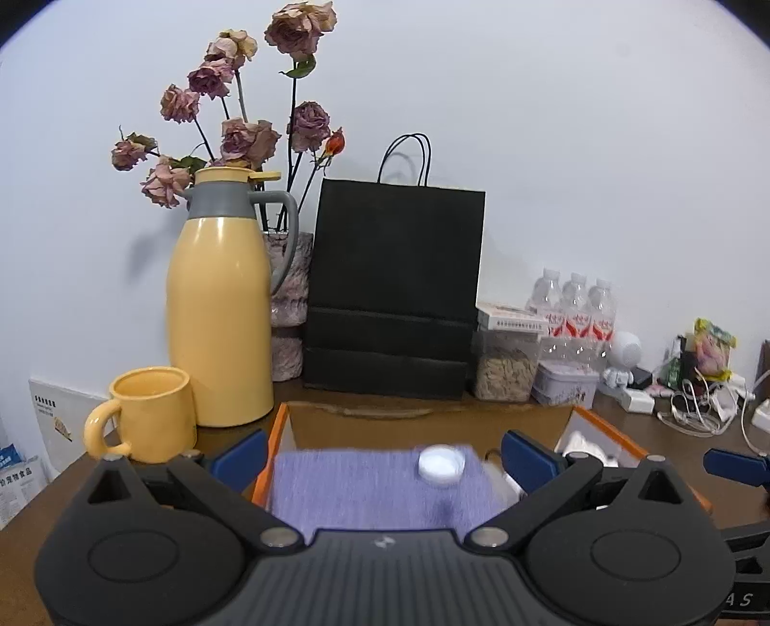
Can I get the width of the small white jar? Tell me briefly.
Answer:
Maybe 1.2 inches.
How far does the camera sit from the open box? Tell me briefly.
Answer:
Its depth is about 10.6 inches.
